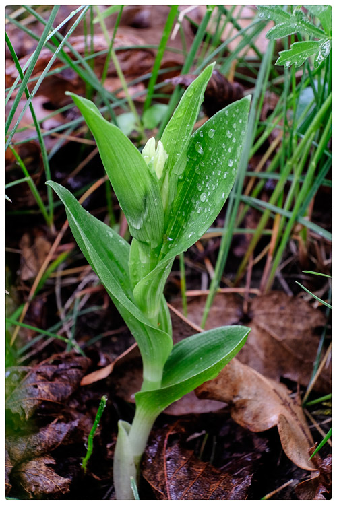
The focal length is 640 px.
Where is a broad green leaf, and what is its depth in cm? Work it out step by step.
Position in the image: (199, 189)
Edges: (145, 304), (242, 98)
Size in the image = √((242 − 145)² + (304 − 98)²) = 228 px
Physical size ≈ 7.8 cm
Depth = focal length × physical size / size in the image = 640 × 7.8 / 228 = 21.9 cm
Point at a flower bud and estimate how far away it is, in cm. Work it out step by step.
Position in the image: (155, 155)
Edges: (149, 139), (160, 177)
Size in the image = √((160 − 149)² + (177 − 139)²) = 40 px
Physical size ≈ 1.3 cm
Depth = focal length × physical size / size in the image = 640 × 1.3 / 40 = 20.8 cm
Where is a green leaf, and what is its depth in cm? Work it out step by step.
Position in the image: (117, 279)
Edges: (51, 181), (163, 364)
Size in the image = √((163 − 51)² + (364 − 181)²) = 215 px
Physical size ≈ 7.8 cm
Depth = focal length × physical size / size in the image = 640 × 7.8 / 215 = 23.2 cm
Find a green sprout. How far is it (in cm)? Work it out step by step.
Position in the image: (162, 235)
Edges: (131, 497), (209, 66)
Size in the image = √((209 − 131)² + (497 − 66)²) = 438 px
Physical size ≈ 15.2 cm
Depth = focal length × physical size / size in the image = 640 × 15.2 / 438 = 22.2 cm
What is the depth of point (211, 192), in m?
0.22
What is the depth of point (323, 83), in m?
0.26
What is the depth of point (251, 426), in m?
0.26
